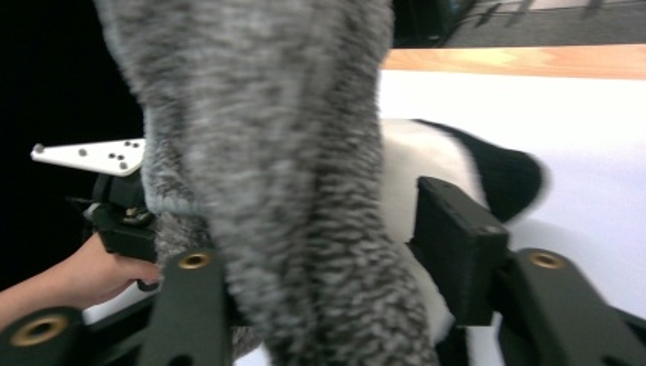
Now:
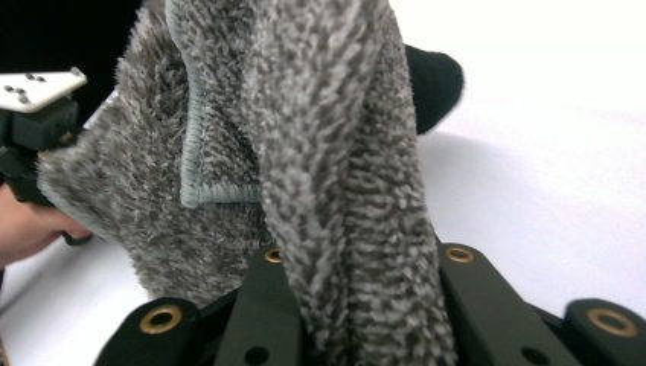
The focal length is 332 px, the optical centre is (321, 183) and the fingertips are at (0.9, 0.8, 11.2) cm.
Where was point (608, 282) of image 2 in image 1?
out of view
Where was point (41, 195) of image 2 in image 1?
[127, 248]
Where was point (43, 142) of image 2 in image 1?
[133, 201]
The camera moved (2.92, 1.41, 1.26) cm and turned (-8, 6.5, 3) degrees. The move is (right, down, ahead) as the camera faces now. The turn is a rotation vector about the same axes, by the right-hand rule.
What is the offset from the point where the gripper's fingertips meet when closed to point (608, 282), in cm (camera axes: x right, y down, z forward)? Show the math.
Same point in image 1: out of view, so can't triangulate
Depth ≈ 16.5 cm
Right of the camera ≈ 14.4 cm
Down from the camera ≈ 5.0 cm
Offset = (right, down, depth) - fingertips = (14.4, 5.0, 16.5) - (0.9, 0.8, 11.2) = (13.5, 4.2, 5.3) cm
If I closed now, would that point be between the fingertips? no
